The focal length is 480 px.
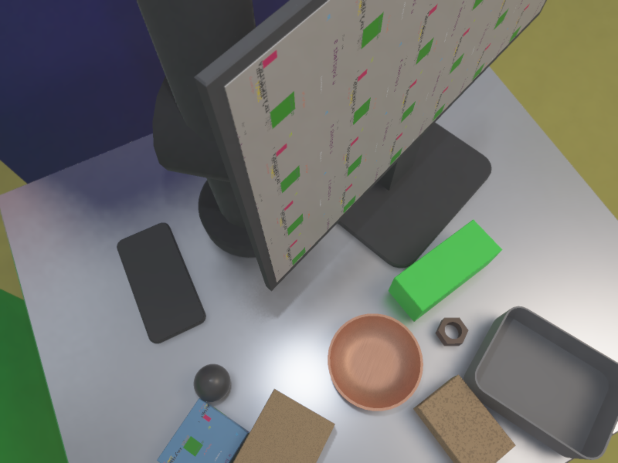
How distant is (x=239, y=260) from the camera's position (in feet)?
2.137

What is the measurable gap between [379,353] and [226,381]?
187mm

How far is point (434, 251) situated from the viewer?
59.1 centimetres

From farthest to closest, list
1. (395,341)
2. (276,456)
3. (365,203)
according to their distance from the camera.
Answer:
(365,203) → (395,341) → (276,456)

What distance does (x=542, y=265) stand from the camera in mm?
641

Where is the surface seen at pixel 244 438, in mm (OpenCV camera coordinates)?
(-72, 231, 540)

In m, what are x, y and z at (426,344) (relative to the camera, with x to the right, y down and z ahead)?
(0.146, 0.141, 0.603)

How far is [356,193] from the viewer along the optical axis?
514 mm

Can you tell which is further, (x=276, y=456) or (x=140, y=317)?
(x=140, y=317)

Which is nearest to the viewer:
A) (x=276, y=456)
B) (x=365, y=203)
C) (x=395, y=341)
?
(x=276, y=456)

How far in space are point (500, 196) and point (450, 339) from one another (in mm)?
226

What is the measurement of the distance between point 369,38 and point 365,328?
38.4cm

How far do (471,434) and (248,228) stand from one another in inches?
14.14

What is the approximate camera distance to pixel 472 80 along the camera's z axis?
594 millimetres

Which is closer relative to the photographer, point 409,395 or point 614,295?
point 409,395

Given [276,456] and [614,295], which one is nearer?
[276,456]

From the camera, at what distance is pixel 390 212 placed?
0.664 metres

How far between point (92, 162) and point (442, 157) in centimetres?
51.2

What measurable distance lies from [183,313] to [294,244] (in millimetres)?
232

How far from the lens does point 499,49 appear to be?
1.958 ft

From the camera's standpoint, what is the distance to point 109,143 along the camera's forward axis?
0.889 metres

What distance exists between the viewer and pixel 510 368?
587 mm

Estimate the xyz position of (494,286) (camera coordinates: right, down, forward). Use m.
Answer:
(0.242, 0.072, 0.631)
